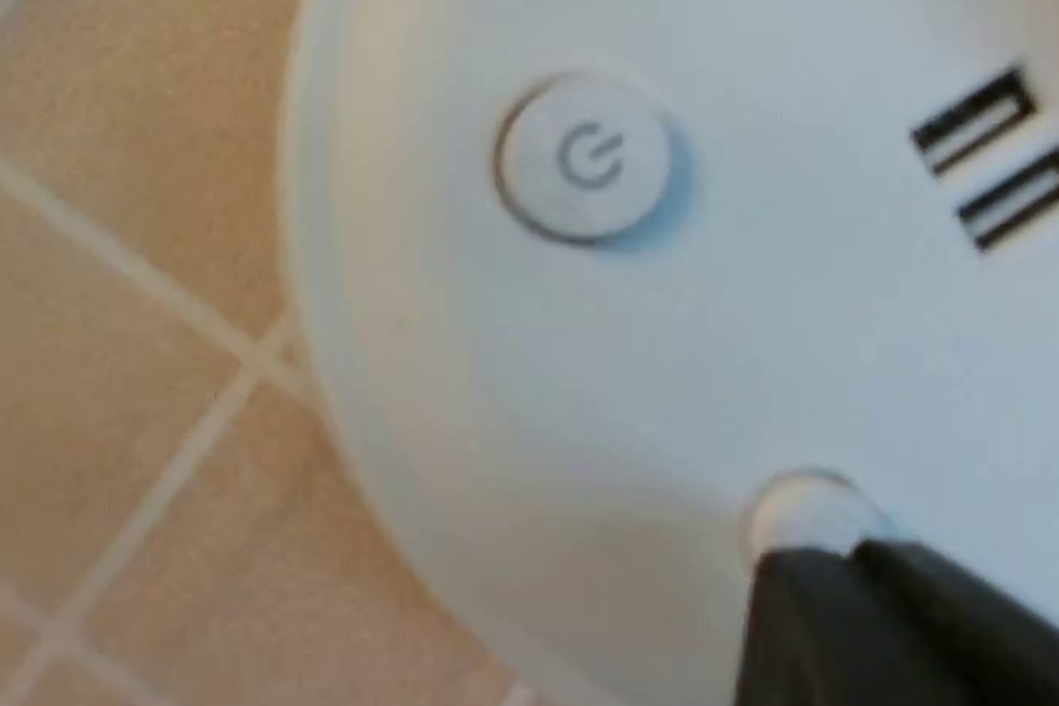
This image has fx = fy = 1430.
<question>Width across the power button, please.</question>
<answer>1.6 cm</answer>
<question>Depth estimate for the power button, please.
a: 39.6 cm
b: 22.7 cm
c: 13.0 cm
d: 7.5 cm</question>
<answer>c: 13.0 cm</answer>
